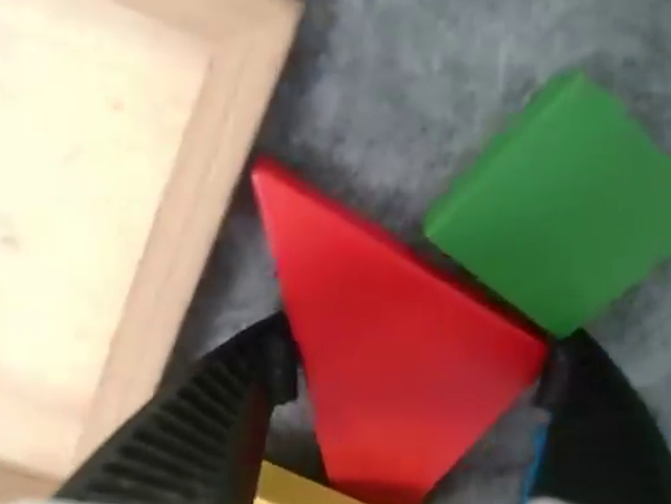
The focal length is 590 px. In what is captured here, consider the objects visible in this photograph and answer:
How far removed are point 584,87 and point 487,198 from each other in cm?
2.2

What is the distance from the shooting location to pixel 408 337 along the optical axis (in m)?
0.110

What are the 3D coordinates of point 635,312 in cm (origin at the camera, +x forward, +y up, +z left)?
(11.8, -1.2, -6.0)

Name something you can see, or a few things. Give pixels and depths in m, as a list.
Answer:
- red triangle (391,342): 0.111 m
- green square (571,217): 0.098 m

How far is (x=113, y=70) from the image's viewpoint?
94mm

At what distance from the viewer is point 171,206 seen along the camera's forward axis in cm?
9.5

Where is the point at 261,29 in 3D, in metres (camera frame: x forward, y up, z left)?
(0.084, 0.032, 0.011)

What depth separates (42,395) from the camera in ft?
0.403

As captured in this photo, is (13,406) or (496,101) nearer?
(496,101)

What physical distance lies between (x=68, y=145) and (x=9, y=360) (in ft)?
0.159

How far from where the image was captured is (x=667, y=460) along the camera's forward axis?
0.086m

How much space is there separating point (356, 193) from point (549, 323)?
0.042 meters

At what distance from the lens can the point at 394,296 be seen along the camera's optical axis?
0.106 meters

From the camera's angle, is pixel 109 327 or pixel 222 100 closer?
pixel 222 100

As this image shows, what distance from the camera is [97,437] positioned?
116mm

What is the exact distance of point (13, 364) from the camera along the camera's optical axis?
120mm

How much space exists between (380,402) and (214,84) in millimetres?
68
